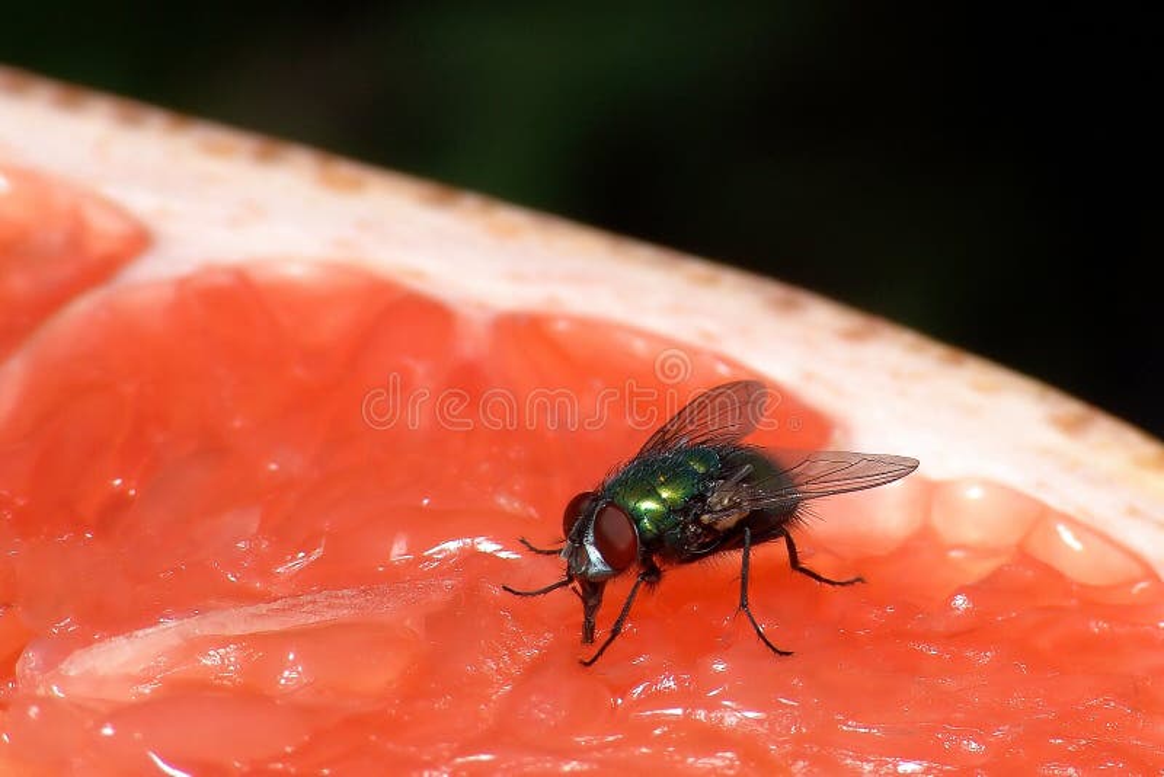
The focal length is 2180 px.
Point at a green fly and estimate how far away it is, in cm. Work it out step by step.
Position in the image: (702, 504)
Endpoints: (507, 585), (914, 460)
Size in pixels = √((914 - 507)² + (585 - 460)²) = 426 px
Real size ≈ 1.4 cm
Distance from the camera = focal length · real size / size in pixels = 2180 · 1.4 / 426 = 7.2 cm
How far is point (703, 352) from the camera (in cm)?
7.4
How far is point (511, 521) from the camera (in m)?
0.07
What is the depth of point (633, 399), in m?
0.07
